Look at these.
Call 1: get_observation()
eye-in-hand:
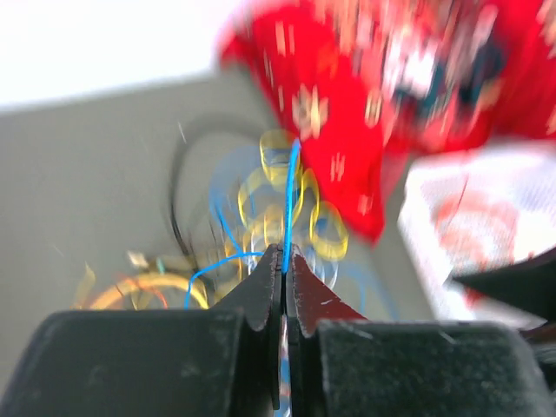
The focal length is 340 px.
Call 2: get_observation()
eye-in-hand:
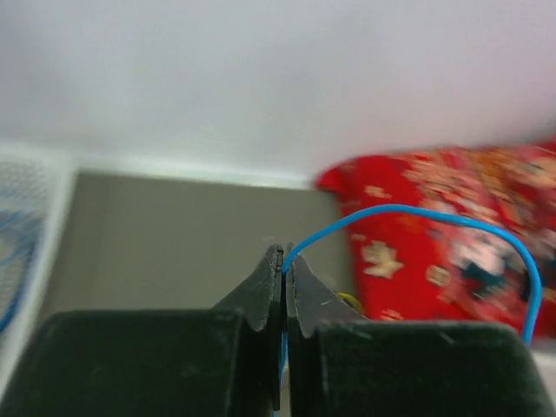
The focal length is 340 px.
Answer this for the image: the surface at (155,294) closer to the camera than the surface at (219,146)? yes
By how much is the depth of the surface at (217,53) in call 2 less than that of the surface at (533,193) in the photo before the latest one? 16.4 cm
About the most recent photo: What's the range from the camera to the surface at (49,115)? 52.3 cm
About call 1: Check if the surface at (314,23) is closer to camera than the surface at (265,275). no
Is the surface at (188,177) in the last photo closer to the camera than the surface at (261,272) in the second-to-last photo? no
